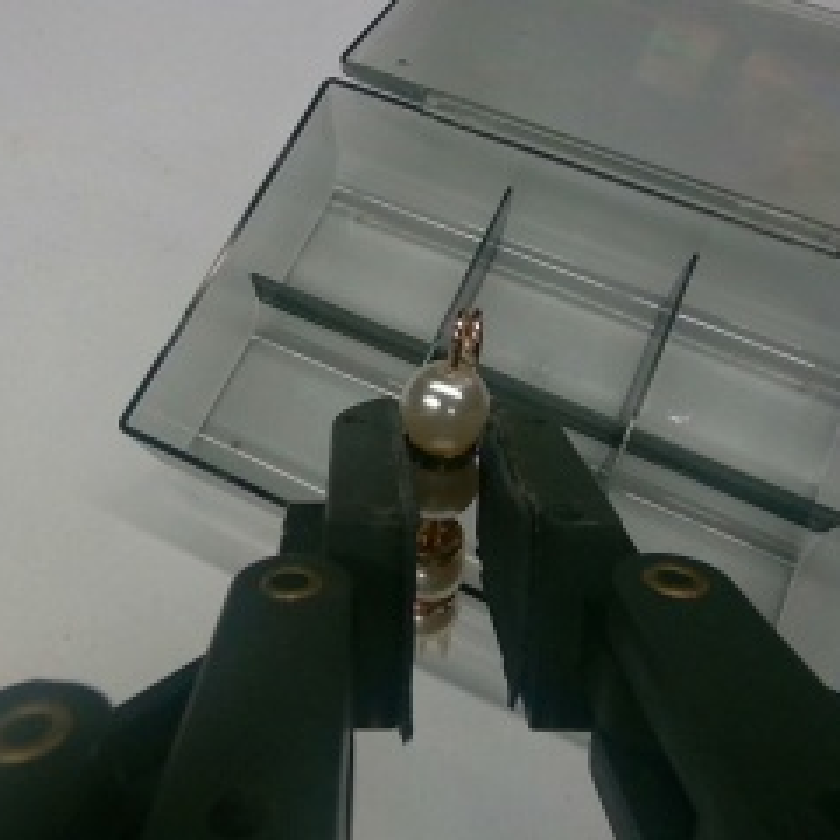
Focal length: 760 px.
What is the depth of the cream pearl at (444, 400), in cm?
10.5
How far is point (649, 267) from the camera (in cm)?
23.9
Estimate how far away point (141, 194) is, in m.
0.271
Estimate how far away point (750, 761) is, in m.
0.051
